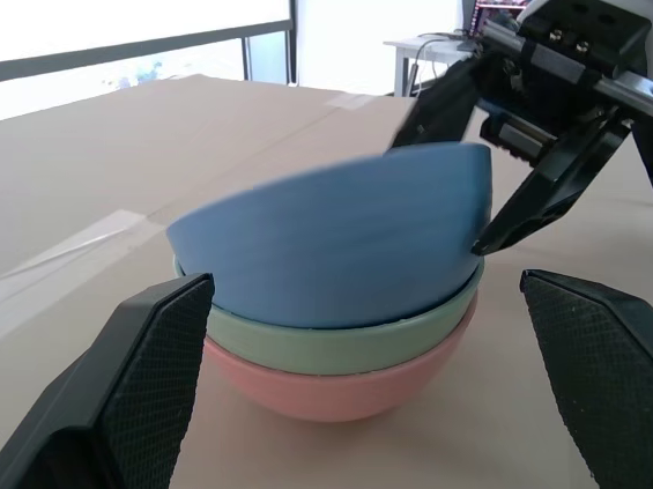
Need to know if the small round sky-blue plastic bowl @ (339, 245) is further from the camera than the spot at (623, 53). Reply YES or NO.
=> NO.
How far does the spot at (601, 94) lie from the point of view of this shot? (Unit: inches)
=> 6.2 in.
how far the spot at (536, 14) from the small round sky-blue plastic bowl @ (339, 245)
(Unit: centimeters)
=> 12.1 cm.
